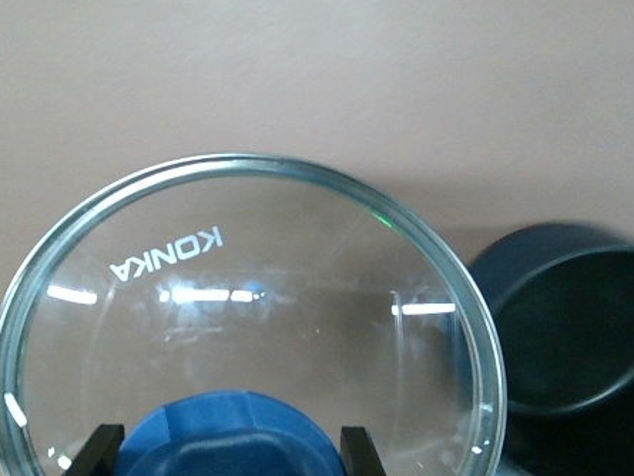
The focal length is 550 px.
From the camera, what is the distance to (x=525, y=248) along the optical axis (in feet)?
1.231

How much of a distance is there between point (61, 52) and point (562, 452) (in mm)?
451

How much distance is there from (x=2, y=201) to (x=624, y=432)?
1.594 feet

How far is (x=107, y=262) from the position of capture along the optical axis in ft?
0.585

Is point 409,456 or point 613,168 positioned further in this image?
point 613,168

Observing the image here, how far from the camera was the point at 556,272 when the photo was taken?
405 mm

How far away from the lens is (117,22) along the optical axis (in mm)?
370

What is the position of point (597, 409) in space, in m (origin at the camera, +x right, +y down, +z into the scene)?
(0.209, 0.128, 0.430)

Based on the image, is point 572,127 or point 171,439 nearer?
point 171,439

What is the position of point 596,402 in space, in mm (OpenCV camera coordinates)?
(209, 124, 432)

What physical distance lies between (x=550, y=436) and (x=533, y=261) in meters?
0.149

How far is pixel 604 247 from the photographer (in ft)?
1.139

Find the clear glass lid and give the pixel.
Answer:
(234, 307)

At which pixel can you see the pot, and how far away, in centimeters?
(603, 376), 43.1 centimeters

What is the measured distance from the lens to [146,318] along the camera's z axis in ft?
0.609

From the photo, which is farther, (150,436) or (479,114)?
(479,114)

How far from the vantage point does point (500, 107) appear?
38.8cm

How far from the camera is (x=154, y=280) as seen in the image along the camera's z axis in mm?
180

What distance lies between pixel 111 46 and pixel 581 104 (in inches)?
12.77
